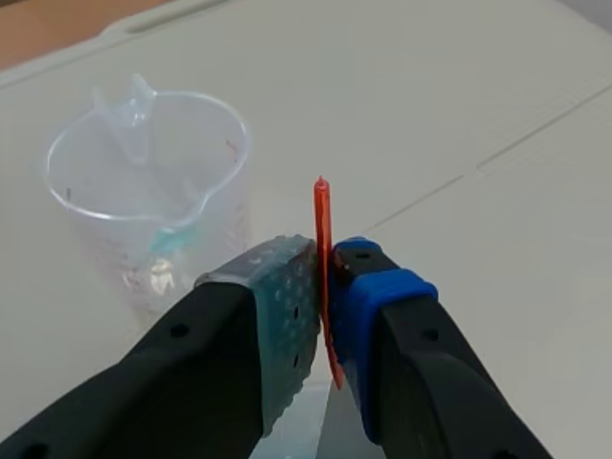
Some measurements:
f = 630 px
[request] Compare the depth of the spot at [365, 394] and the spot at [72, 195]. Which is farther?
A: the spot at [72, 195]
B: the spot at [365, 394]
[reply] A
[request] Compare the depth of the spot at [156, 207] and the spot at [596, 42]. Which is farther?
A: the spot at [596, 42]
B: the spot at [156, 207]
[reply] A
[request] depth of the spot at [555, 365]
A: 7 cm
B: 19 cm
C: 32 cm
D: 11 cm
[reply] C
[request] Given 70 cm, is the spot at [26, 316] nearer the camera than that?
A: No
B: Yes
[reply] B
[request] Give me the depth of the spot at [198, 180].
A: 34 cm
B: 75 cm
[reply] A
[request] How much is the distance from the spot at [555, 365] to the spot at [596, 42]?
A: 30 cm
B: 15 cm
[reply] A
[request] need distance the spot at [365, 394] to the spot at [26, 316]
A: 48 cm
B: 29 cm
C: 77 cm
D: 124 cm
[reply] B
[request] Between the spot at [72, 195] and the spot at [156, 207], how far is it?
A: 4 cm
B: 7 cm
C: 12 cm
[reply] B
